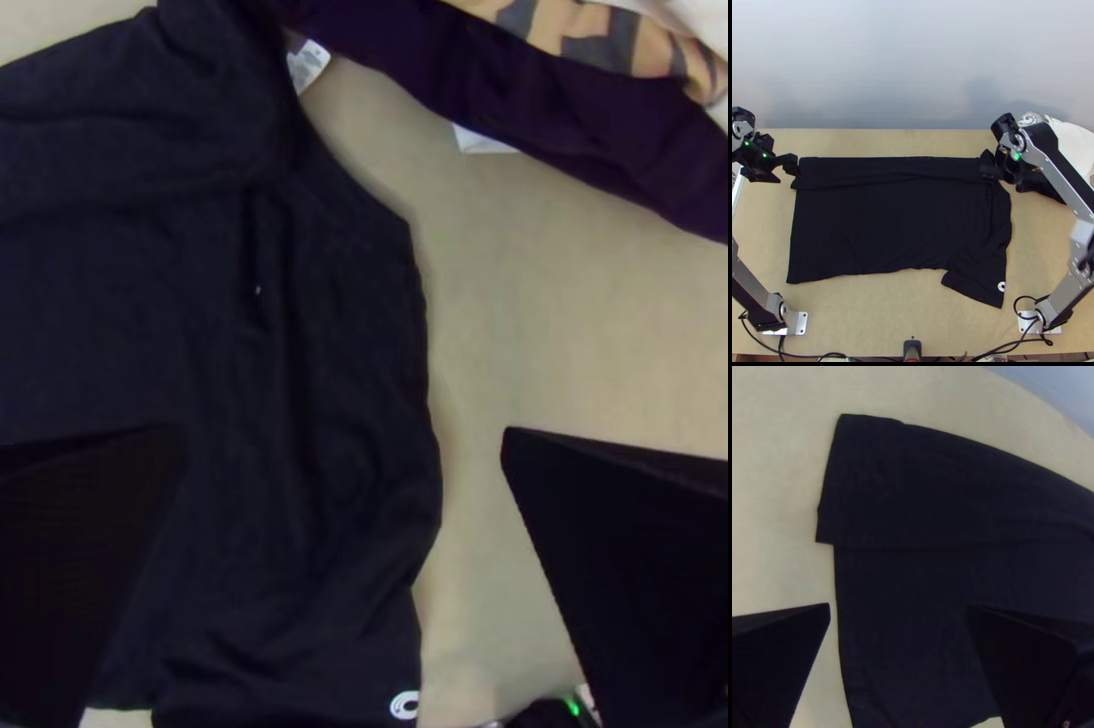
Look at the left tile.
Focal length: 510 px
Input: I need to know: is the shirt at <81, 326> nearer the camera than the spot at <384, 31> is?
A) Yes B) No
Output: B) No
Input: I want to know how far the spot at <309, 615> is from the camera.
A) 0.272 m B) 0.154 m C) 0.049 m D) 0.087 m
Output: A) 0.272 m
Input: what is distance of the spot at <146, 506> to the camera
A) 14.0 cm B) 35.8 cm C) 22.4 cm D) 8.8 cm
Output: D) 8.8 cm
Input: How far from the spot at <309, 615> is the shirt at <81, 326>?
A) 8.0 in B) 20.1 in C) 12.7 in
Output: A) 8.0 in
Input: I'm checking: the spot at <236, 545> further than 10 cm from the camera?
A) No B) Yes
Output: B) Yes
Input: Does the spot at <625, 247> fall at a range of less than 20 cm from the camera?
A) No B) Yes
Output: A) No
